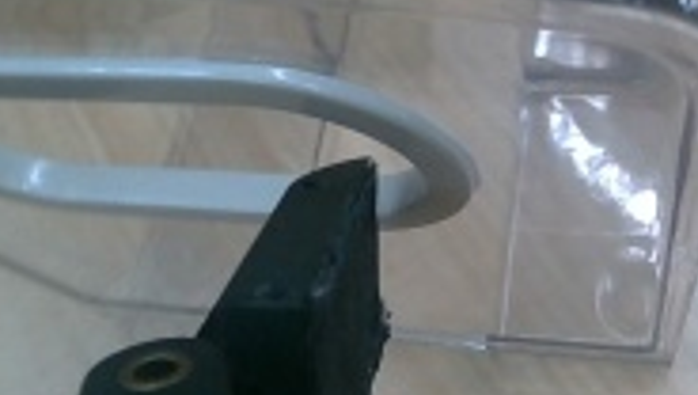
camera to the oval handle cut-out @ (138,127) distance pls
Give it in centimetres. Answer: The depth is 25.9 centimetres.
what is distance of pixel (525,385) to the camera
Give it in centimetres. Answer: 19.1 centimetres from the camera.
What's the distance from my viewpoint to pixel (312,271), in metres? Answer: Somewhere near 0.078 metres.
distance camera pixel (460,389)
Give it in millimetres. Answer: It's roughly 196 millimetres from the lens.
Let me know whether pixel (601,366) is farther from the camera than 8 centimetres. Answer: Yes.
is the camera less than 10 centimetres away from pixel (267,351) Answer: Yes.
